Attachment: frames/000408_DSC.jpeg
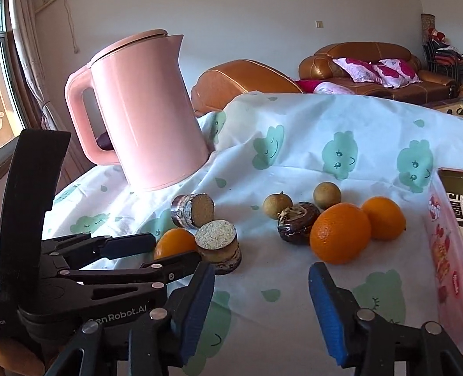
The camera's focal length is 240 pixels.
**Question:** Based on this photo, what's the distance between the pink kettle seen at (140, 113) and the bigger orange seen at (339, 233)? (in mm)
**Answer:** 269 mm

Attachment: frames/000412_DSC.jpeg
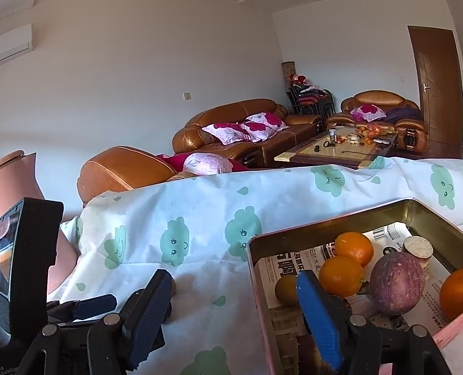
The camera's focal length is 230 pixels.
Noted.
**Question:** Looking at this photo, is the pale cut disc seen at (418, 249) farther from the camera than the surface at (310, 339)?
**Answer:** yes

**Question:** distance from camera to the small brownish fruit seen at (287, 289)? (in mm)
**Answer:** 172 mm

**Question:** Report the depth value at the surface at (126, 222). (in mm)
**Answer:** 303 mm

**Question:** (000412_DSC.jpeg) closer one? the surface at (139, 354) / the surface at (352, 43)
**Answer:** the surface at (139, 354)

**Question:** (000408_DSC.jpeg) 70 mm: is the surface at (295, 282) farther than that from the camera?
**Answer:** yes

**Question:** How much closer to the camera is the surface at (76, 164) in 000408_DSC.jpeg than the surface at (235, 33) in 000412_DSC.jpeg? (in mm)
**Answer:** 1449 mm

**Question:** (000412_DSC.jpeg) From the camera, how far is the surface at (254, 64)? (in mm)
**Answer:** 3562 mm

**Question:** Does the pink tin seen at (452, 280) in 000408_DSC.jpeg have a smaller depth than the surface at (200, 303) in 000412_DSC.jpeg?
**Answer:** yes

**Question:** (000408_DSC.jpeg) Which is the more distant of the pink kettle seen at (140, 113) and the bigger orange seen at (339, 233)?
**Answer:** the pink kettle

